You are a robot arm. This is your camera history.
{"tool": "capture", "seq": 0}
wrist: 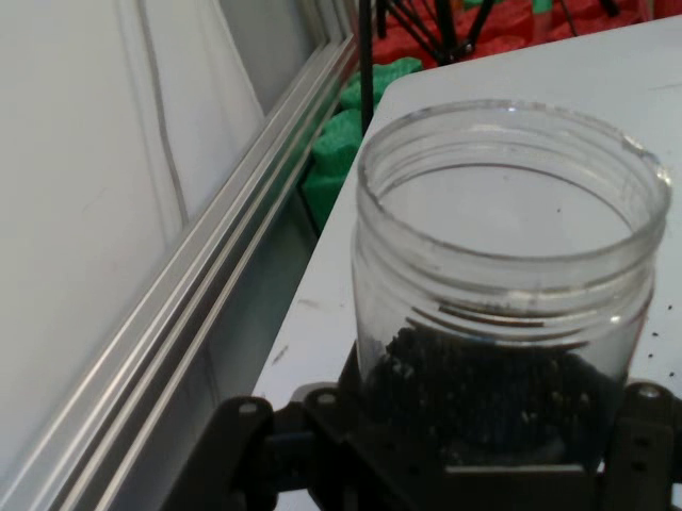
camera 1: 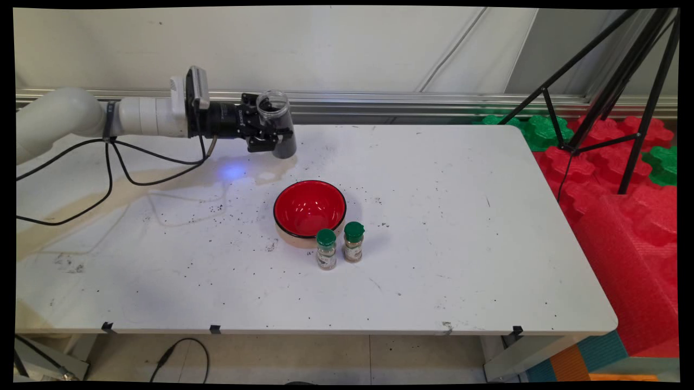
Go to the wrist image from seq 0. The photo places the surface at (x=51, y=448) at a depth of 49.1cm.
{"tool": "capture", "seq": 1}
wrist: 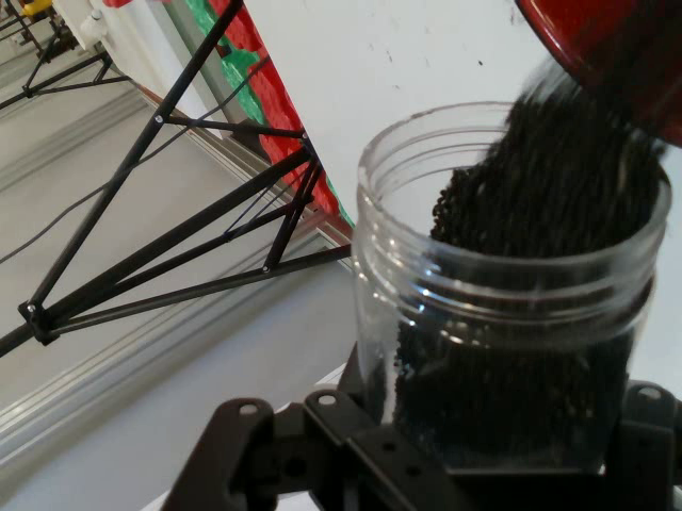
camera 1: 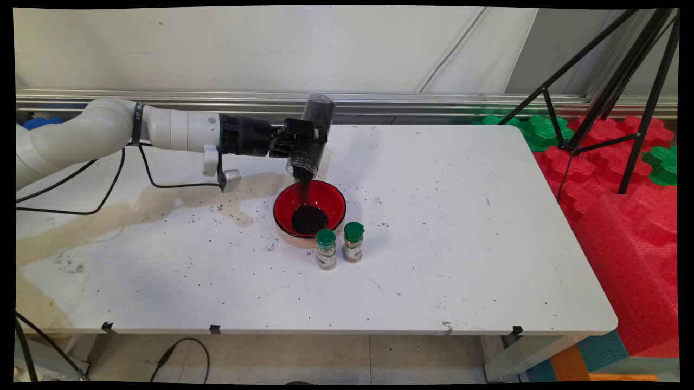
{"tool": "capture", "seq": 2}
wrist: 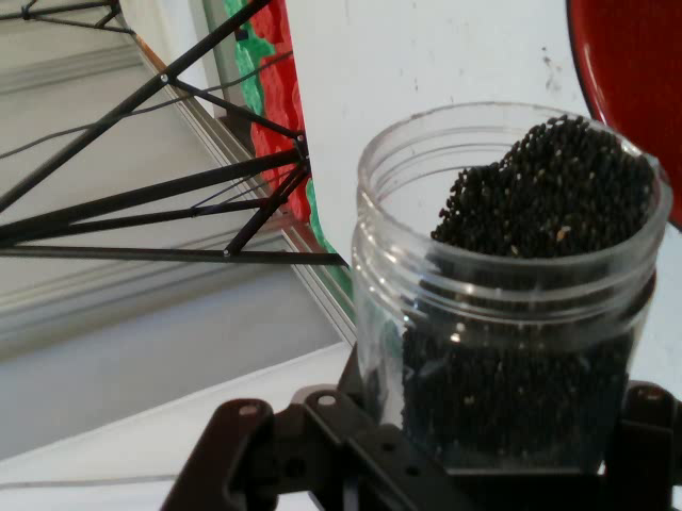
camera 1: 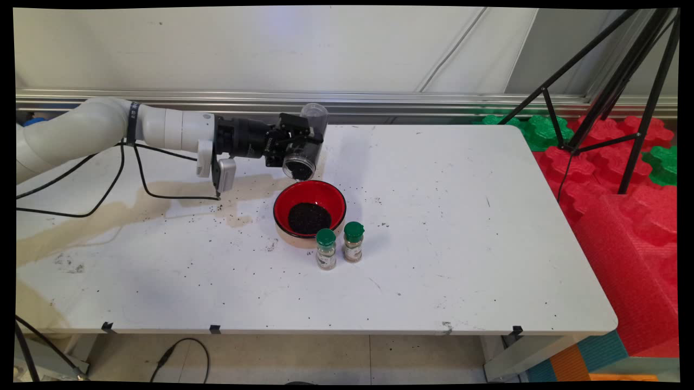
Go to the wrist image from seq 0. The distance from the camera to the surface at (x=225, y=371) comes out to 79.1cm.
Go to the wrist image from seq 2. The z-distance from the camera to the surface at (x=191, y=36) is 127.0cm.
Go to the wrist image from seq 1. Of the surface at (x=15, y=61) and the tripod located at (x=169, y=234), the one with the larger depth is the surface at (x=15, y=61).
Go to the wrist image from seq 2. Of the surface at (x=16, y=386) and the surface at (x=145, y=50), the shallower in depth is the surface at (x=16, y=386).
